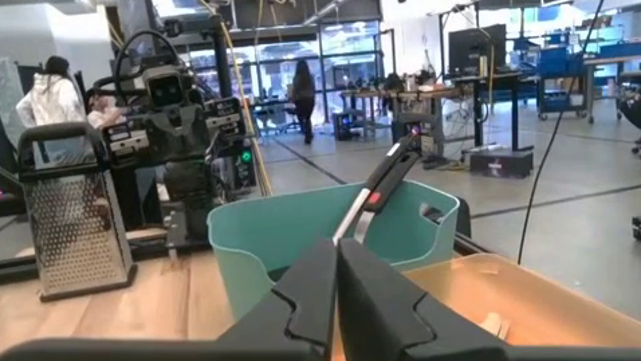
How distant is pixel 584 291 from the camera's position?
2096mm

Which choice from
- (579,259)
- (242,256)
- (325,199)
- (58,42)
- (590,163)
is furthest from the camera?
(58,42)

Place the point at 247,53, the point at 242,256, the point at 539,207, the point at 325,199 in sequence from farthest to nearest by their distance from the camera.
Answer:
the point at 247,53 > the point at 539,207 > the point at 325,199 > the point at 242,256

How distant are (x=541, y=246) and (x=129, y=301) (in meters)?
2.587

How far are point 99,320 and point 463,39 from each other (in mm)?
4316

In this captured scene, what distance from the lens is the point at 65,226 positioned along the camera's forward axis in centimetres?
59.6

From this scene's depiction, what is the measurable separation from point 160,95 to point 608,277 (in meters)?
2.395

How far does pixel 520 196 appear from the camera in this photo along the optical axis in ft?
11.620

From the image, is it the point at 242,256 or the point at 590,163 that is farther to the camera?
the point at 590,163

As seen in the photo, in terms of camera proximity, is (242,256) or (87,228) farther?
(87,228)

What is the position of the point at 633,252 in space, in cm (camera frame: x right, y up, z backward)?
(170.5, -39.5, -243.6)

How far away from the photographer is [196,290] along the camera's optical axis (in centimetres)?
58.7

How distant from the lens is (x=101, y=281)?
615 mm

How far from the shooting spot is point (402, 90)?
538.6 centimetres

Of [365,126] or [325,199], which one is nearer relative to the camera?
[325,199]

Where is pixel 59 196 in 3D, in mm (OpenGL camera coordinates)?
(-367, -23, -589)

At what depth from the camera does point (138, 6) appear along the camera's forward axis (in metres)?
1.146

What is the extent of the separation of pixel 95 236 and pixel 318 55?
221.27 inches

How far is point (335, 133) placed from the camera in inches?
234.01

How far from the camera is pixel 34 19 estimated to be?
15.467 feet

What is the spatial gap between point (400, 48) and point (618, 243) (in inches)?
160.38

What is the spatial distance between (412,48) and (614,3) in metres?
2.437

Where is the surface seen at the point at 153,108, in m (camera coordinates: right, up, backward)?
(-0.224, 0.097, -0.569)
